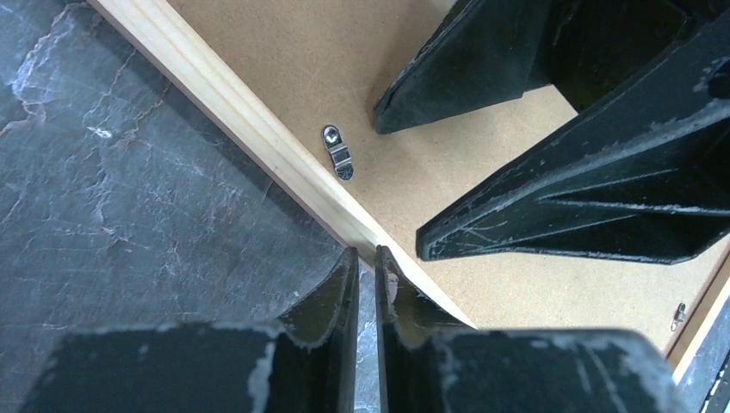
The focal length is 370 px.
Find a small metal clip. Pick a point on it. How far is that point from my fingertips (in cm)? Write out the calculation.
Where the fingertips would meet: at (365, 254), depth ≈ 14.9 cm
Small metal clip: at (336, 146), depth ≈ 14.6 cm
Ahead = object depth - fingertip depth = 14.6 - 14.9 = -0.3 cm
Right of the fingertips ≈ -1.2 cm
Down from the fingertips ≈ -4.3 cm
Distance = √(ahead² + right² + down²) = √((-0.3)² + (-1.2)² + (-4.3)²) = 4.5 cm
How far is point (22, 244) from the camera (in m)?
0.12
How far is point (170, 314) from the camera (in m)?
0.14
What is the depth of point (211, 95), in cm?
11.8
